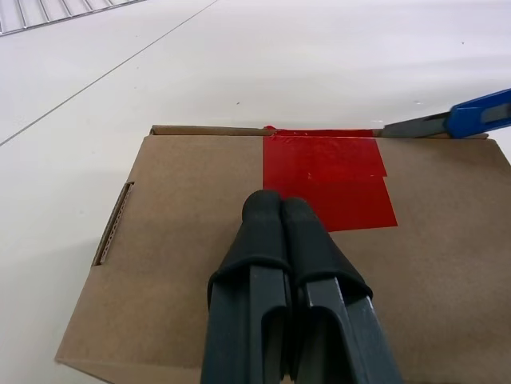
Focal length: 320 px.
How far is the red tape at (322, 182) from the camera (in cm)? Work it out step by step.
Physical size ≈ 4.8 cm
Edges: (262, 181), (384, 184)
Size in the image = √((384 - 262)² + (184 - 181)²) = 122 px
Distance from the camera = focal length · physical size / size in the image = 320 · 4.8 / 122 = 12.6 cm
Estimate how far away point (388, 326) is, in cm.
8.7
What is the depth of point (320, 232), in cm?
8.1
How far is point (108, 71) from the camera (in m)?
0.293
